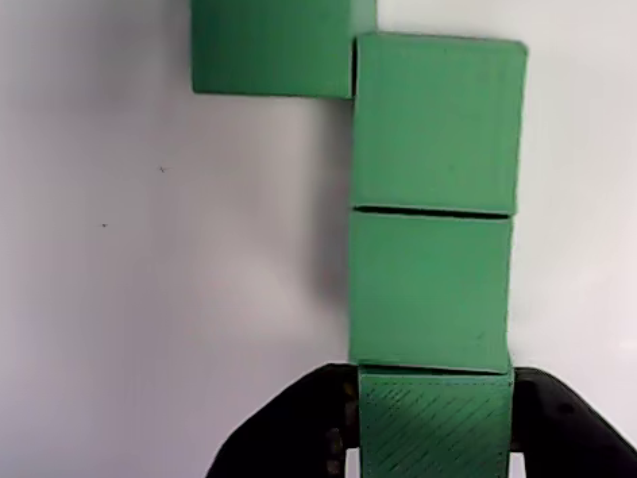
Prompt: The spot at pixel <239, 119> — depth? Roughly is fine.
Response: 11 cm

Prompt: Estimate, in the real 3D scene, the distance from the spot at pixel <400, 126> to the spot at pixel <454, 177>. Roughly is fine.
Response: 1 cm

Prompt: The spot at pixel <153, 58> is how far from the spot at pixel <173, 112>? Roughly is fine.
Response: 1 cm

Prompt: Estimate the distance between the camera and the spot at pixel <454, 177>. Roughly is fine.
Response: 9 cm

